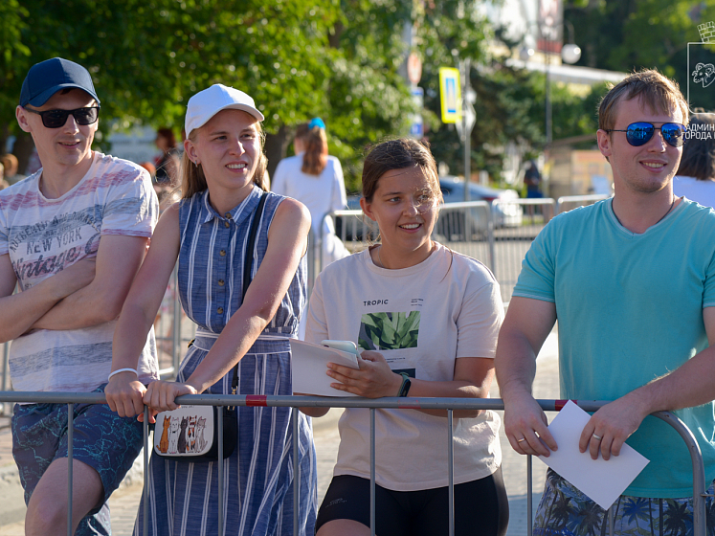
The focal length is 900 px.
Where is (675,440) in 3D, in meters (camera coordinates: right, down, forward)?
(0.86, 0.47, 2.44)

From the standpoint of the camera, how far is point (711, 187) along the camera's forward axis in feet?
14.3

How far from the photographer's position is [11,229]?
325 cm

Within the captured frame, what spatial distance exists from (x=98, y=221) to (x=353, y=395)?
3.77ft

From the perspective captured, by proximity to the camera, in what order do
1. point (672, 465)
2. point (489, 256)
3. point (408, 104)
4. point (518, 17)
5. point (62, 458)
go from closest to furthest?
point (672, 465), point (62, 458), point (489, 256), point (408, 104), point (518, 17)

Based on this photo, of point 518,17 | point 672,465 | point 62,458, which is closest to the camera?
point 672,465

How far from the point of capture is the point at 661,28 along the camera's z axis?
54.0 metres

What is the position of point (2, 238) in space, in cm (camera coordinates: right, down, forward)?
(-127, -10, 328)

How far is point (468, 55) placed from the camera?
20757 millimetres

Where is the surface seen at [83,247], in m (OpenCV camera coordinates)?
(-0.96, -0.07, 3.18)

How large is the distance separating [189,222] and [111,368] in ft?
1.81

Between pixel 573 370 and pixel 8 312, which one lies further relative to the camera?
pixel 8 312

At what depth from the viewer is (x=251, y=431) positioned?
298cm

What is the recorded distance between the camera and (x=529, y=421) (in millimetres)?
2412

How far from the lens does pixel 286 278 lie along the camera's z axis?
2.94 meters

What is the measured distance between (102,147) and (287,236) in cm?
1481

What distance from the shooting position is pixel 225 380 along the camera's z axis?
9.91 ft

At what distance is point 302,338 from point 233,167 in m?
3.10

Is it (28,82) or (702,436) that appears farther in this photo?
(28,82)

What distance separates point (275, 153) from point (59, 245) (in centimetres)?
1577

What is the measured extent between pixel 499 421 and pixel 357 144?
2467cm

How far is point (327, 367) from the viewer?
8.58 ft

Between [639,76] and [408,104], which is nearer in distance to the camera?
[639,76]
